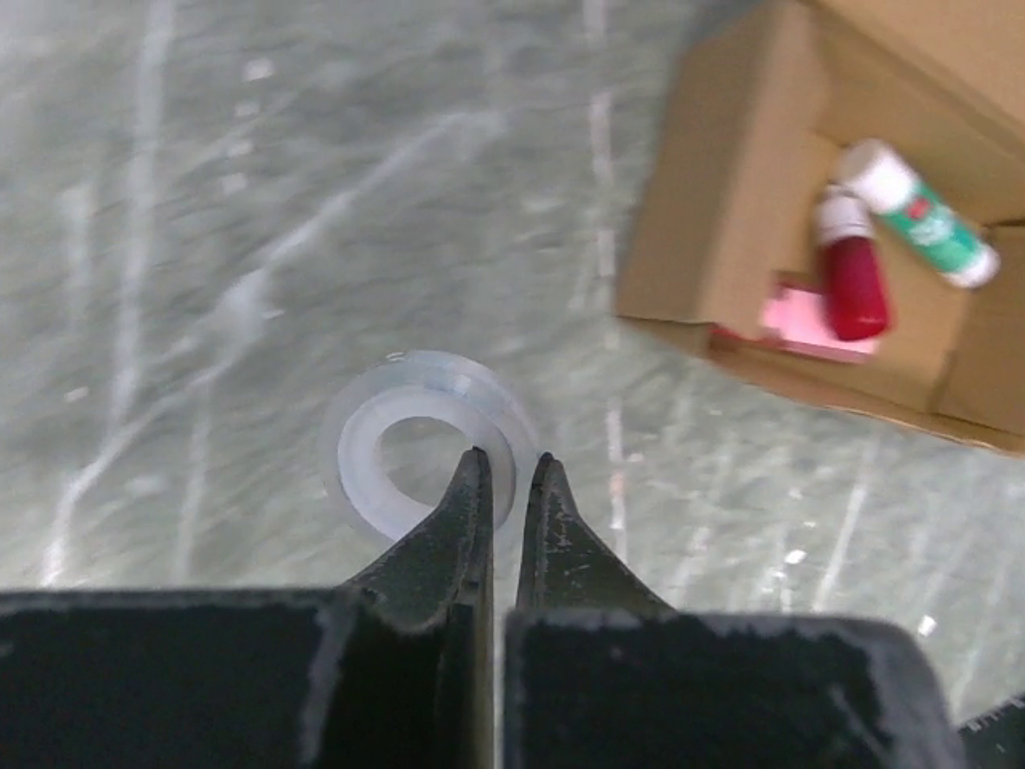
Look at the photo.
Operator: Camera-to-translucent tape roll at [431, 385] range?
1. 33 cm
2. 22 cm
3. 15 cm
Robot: 3. 15 cm
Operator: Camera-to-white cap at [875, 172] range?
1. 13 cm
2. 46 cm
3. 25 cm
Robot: 3. 25 cm
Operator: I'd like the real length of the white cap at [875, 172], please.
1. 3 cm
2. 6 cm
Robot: 1. 3 cm
